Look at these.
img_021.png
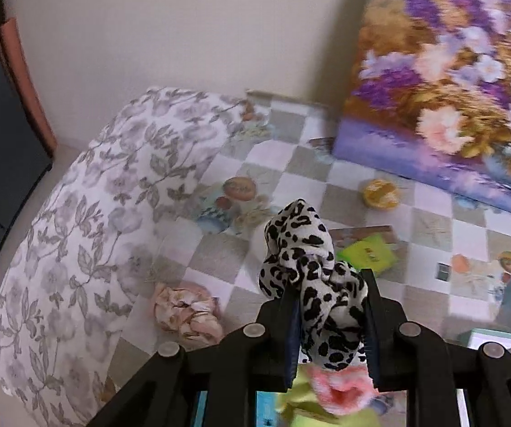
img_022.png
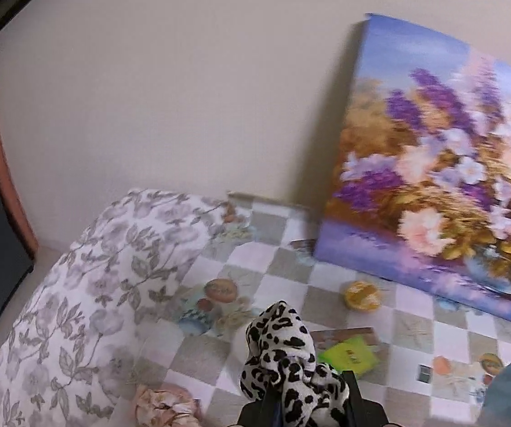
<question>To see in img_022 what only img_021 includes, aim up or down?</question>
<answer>down</answer>
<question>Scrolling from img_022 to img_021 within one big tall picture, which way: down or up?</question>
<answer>down</answer>
